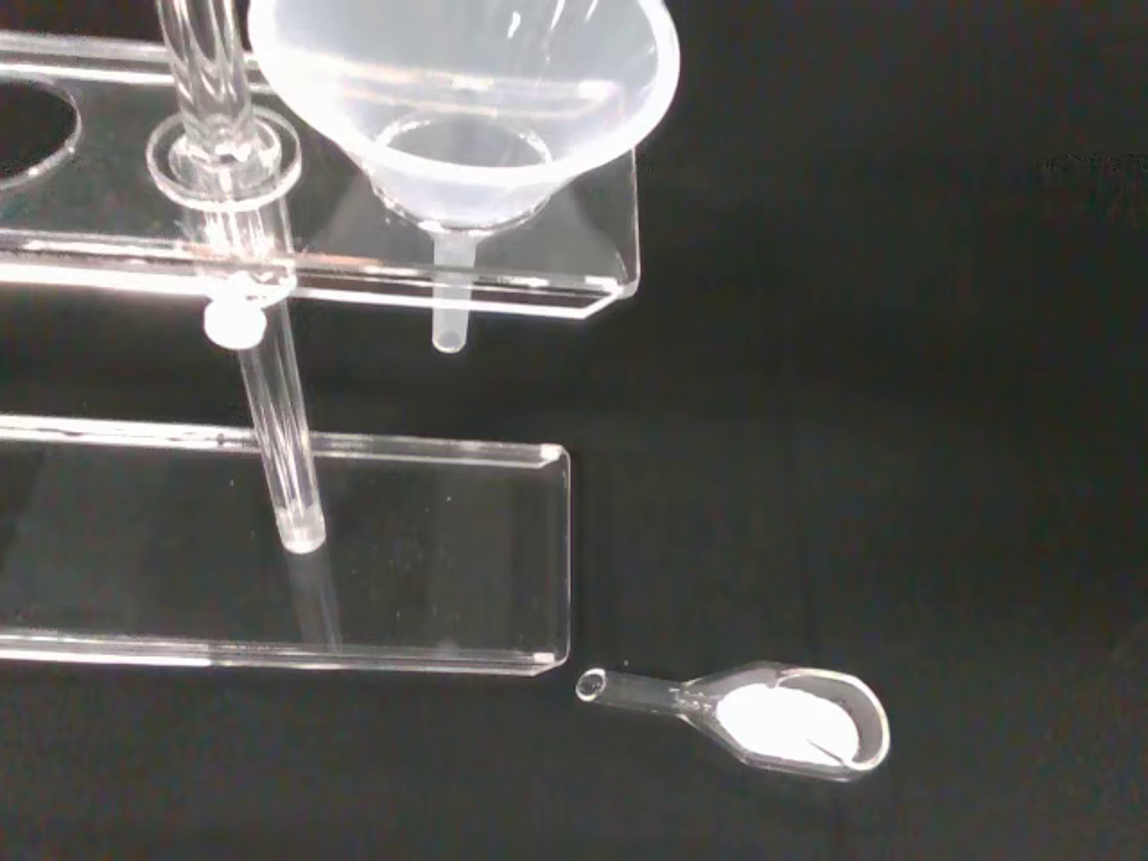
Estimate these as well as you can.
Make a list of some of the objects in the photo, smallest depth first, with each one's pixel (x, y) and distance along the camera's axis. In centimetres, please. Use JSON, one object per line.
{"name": "clear acrylic rack", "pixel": [397, 155], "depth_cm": 22.1}
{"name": "white plastic funnel", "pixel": [463, 115], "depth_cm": 27.0}
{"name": "white powder", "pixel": [784, 723], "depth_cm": 38.5}
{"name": "glass weighing scoop", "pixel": [772, 716], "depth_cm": 38.6}

